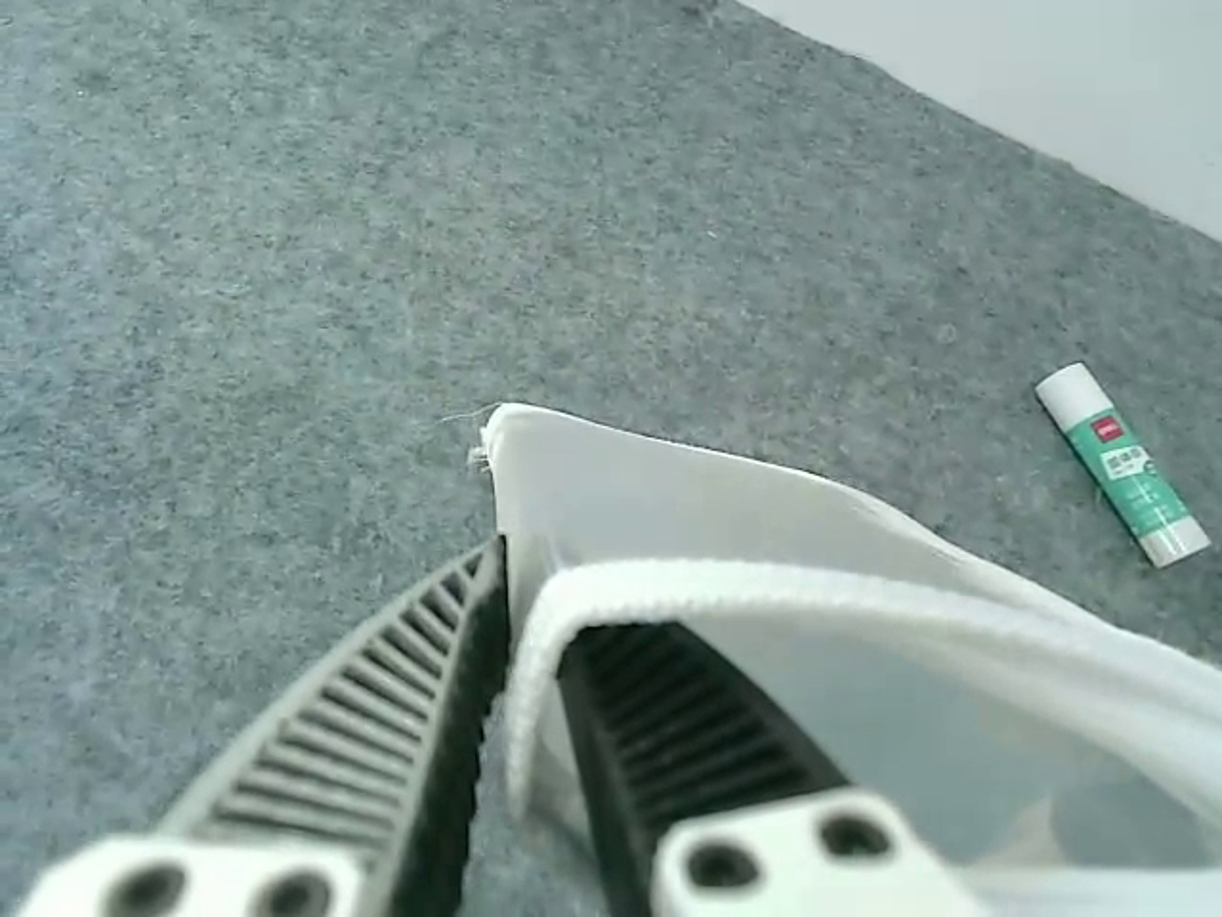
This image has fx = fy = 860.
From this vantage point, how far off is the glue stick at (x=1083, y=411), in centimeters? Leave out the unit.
36.8
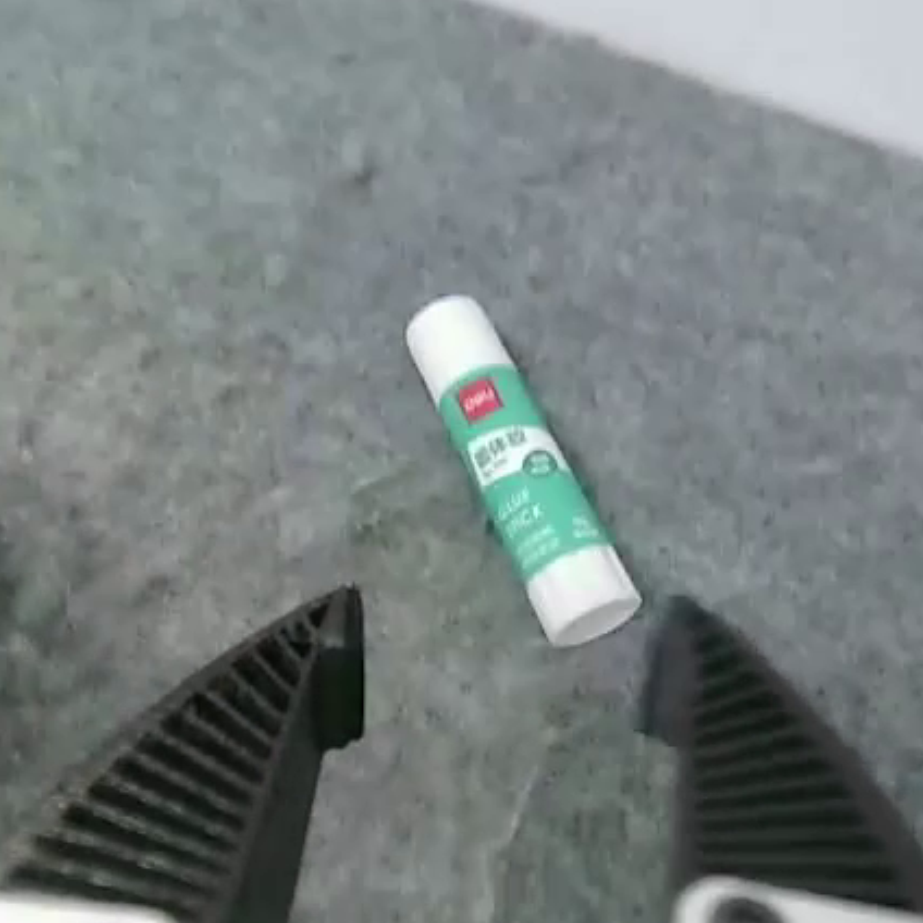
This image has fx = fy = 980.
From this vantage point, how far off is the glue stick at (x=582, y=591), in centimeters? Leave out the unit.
19.2
